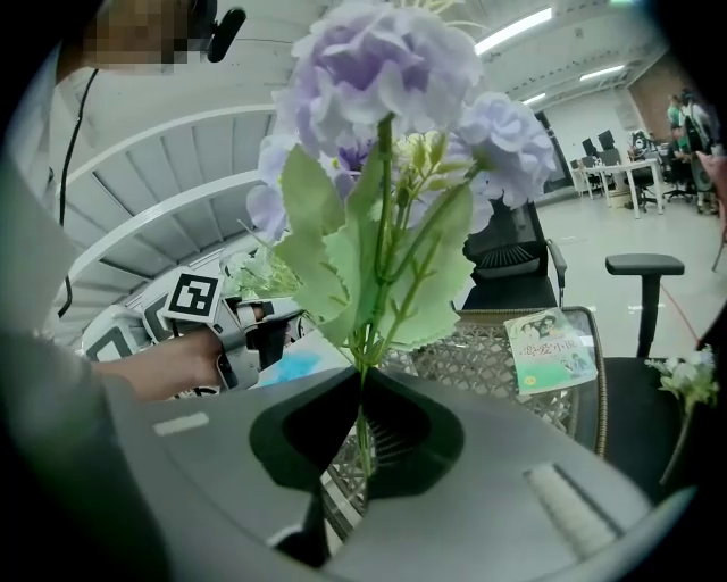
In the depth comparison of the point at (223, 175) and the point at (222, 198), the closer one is the point at (222, 198).
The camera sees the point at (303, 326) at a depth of 124.5 centimetres.
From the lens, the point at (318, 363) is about 71.5 centimetres away.
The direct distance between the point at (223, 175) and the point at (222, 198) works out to 60.8 centimetres.
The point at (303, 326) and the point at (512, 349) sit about 124.7 centimetres from each other.
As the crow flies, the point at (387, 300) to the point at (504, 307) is 91.2 centimetres.
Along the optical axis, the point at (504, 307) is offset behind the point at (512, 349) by 40.9 centimetres.
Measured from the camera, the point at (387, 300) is 9.5 centimetres away.
